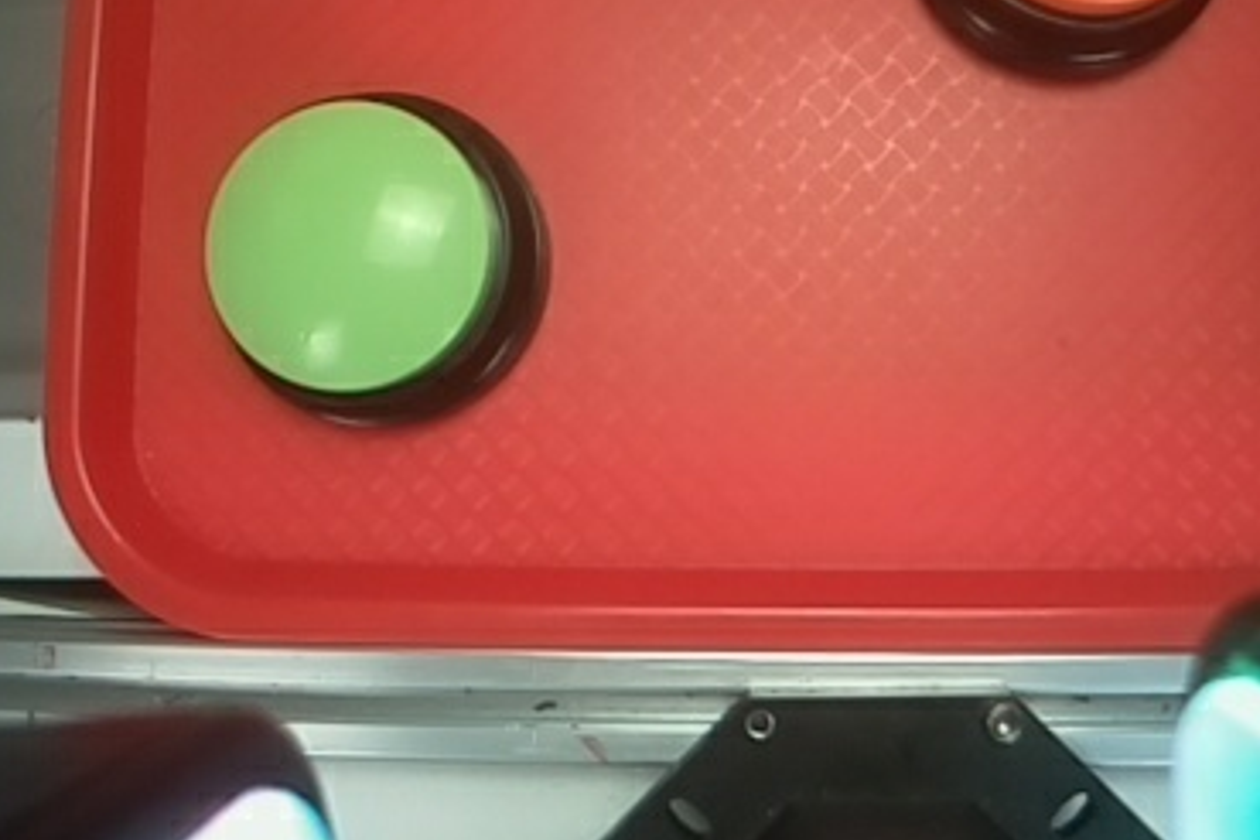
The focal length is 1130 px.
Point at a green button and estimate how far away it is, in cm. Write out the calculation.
Pixel: (353, 237)
Opposite edges: (248, 349), (453, 144)
Size in the image = sqrt((453 - 248)^2 + (349 - 144)^2) = 290 px
Actual size ≈ 6.8 cm
Distance = focal length * actual size / size in the image = 1130 * 6.8 / 290 = 26.5 cm
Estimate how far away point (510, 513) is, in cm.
28.9
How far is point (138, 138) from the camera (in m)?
0.296
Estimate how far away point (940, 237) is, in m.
0.297
